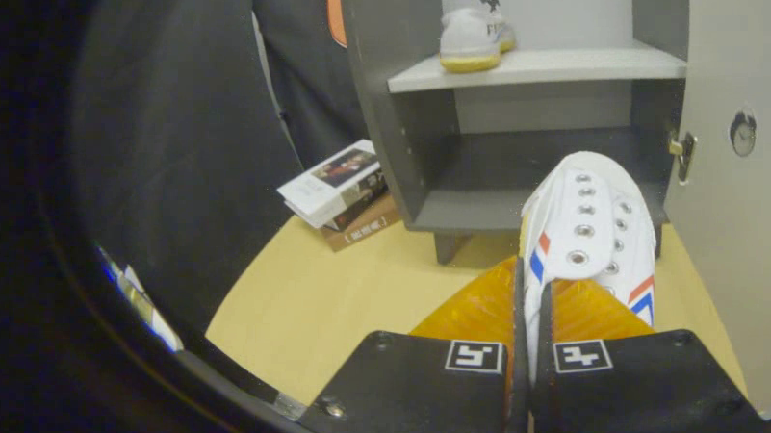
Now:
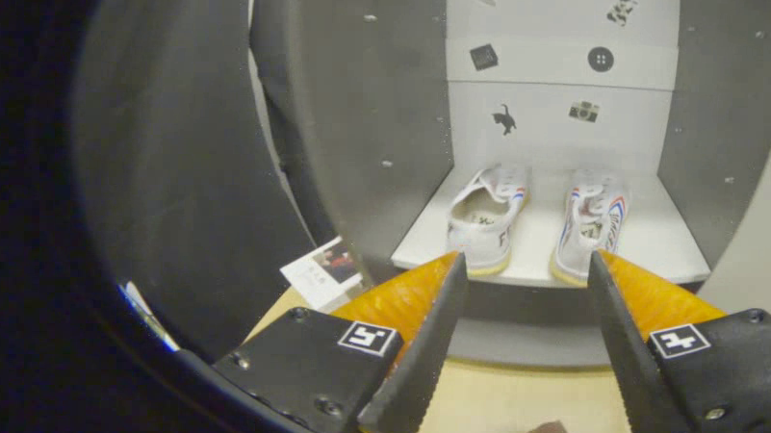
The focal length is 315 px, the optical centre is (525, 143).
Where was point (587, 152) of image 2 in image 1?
[564, 16]
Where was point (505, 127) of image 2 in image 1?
[491, 5]
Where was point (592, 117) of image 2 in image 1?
out of view
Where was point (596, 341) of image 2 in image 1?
hidden
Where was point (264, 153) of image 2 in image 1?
[265, 99]
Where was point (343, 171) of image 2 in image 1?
out of view
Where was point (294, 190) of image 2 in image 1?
[294, 134]
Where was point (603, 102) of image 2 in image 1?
out of view
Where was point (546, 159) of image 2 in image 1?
[529, 31]
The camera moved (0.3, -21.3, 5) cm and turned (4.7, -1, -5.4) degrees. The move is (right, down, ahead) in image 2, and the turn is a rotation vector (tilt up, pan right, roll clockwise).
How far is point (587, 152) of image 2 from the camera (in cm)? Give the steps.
Match in image 1: (564, 16)
Lens distortion: too large to triangulate
Depth ≈ 48.6 cm
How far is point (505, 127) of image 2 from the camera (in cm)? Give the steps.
Match in image 1: (491, 5)
Lens distortion: too large to triangulate
Depth ≈ 48.7 cm
